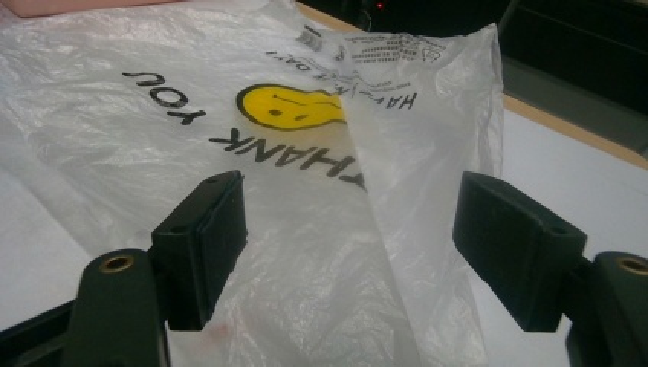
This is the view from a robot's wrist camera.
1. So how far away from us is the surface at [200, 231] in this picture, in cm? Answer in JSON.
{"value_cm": 7.0}
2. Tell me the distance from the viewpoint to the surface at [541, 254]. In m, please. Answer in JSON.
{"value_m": 0.069}
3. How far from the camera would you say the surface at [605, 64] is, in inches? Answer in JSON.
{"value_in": 49.7}
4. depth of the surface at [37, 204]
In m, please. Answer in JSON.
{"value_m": 0.185}
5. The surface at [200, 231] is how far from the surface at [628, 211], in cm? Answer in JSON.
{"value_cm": 36.5}
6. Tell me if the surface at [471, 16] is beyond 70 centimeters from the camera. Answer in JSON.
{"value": true}
